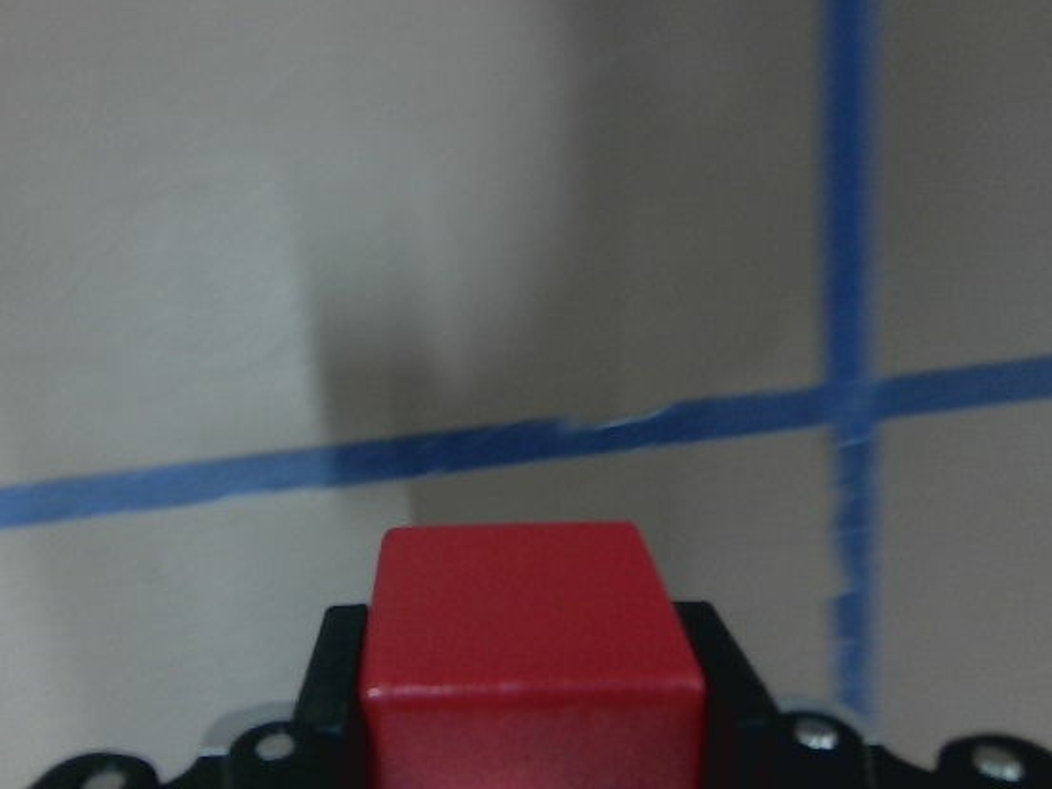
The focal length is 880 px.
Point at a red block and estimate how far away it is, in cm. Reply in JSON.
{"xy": [528, 664], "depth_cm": 11.9}
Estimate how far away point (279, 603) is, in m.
0.203
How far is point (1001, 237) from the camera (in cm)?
18.5
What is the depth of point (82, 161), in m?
0.181
